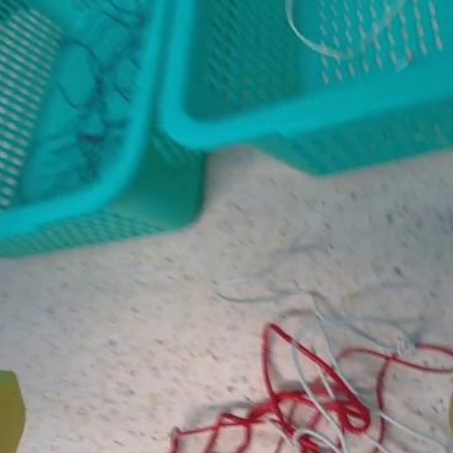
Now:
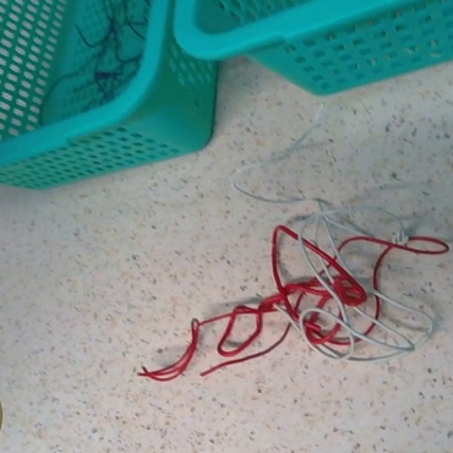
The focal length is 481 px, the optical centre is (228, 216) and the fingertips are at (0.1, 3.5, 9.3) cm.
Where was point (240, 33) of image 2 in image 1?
[231, 124]
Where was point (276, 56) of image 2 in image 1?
[269, 144]
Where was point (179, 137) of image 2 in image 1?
[164, 216]
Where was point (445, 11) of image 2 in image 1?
[452, 107]
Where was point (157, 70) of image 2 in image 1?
[142, 155]
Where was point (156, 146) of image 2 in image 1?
[139, 225]
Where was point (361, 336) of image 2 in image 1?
out of view
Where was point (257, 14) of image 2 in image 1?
[251, 93]
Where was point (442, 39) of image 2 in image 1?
[448, 130]
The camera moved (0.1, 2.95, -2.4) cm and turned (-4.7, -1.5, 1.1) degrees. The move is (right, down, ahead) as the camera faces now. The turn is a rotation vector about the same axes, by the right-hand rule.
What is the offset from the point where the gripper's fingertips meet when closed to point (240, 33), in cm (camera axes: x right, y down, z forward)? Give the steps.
Match in image 1: (231, 124)
Lens distortion: small
With the camera's turn undone = (231, 124) rotated by (4.7, 1.5, -1.1) degrees = (242, 82)
Disparity in y = 82 - 33 = 49 px
Pixels from centre = 82 - 216 = -134 px
Depth = (focal length * move down - pixels from centre * move ahead) / disparity = (481 * 2.95 - (-134) * (-2.4)) / 49 = (1418.95 - 321.6) / 49 = 1097.35 / 49 = 22.4 cm
Right of the camera = (x - centre x) * depth / focal length = (240 - 228) * 22.4 / 481 = 0.6 cm
Down from the camera = (y - centre y) * depth / focal length = (33 - 216) * 22.4 / 481 = -8.5 cm
Offset = (right, down, depth) - fingertips = (0.6, -8.5, 22.4) - (0.1, 3.5, 9.3) = (0.5, -12.0, 13.1) cm
If I closed now, would that point be between the fingertips? no
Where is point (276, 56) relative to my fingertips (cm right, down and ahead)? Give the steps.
Match in image 1: (269, 144)
Lens distortion: small
With the camera's turn undone = (269, 144) rotated by (4.7, 1.5, -1.1) degrees = (281, 102)
Disparity in y = 102 - 56 = 46 px
Pixels from centre = 102 - 216 = -114 px
Depth = (focal length * move down - pixels from centre * move ahead) / disparity = (481 * 2.95 - (-114) * (-2.4)) / 46 = (1418.95 - 273.6) / 46 = 1145.35 / 46 = 24.9 cm
Right of the camera = (x - centre x) * depth / focal length = (276 - 228) * 24.9 / 481 = 2.5 cm
Down from the camera = (y - centre y) * depth / focal length = (56 - 216) * 24.9 / 481 = -8.3 cm
Offset = (right, down, depth) - fingertips = (2.5, -8.3, 24.9) - (0.1, 3.5, 9.3) = (2.4, -11.8, 15.6) cm
If I closed now, would that point be between the fingertips? no
